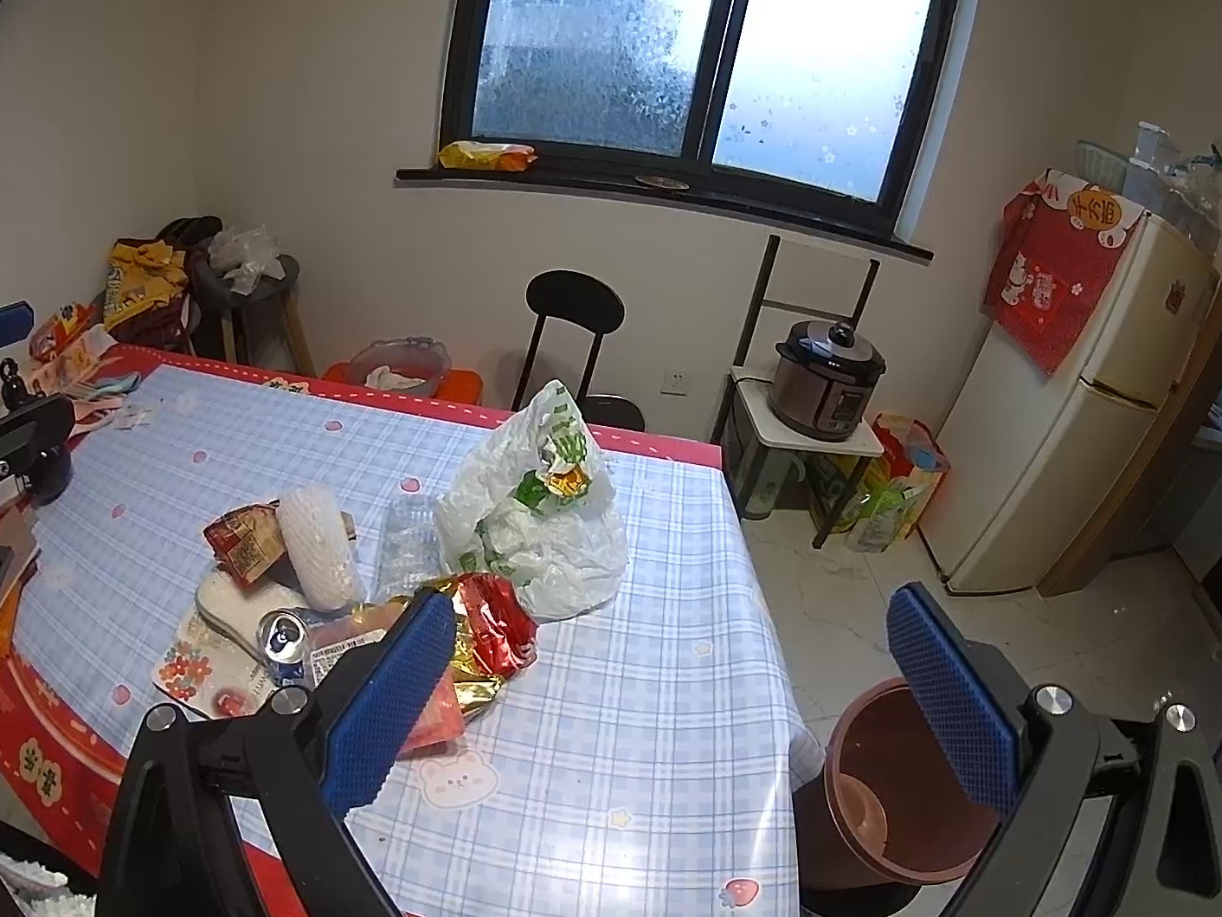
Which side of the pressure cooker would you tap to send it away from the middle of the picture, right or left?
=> Left
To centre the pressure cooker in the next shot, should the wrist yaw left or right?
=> Right
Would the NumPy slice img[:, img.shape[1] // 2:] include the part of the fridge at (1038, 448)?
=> Yes
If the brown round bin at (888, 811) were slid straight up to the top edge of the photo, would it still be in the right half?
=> Yes
